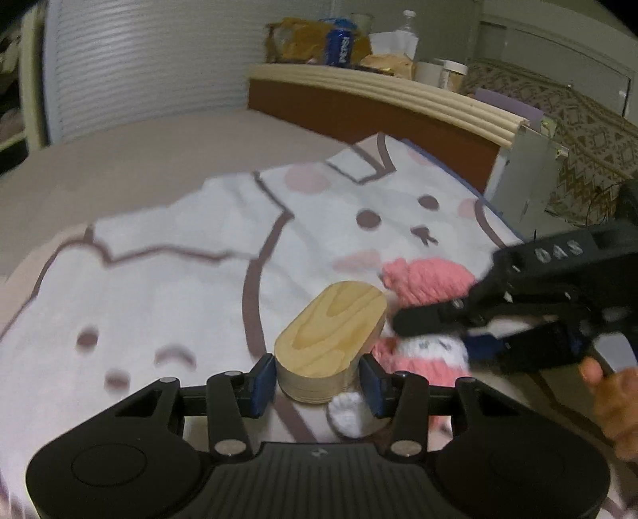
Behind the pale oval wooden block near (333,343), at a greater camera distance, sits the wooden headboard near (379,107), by 0.25 m.
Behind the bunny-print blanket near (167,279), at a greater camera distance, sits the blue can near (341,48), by 0.29 m.
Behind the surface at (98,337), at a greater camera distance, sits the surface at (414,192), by 0.15 m.
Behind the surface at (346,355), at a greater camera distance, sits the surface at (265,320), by 0.05 m.
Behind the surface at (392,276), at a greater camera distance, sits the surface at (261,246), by 0.06 m.
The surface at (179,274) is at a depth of 0.22 m.
